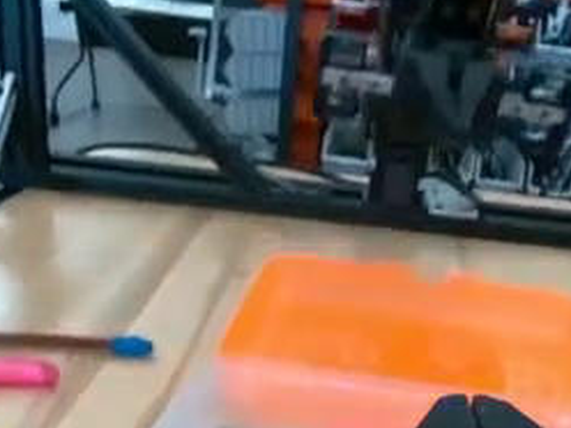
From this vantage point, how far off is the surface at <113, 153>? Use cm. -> Approx. 86.6 cm.
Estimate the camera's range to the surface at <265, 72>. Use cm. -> Approx. 276.2 cm.
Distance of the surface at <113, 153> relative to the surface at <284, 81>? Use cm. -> Approx. 184.7 cm.
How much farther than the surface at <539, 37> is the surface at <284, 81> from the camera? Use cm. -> Approx. 52.0 cm.
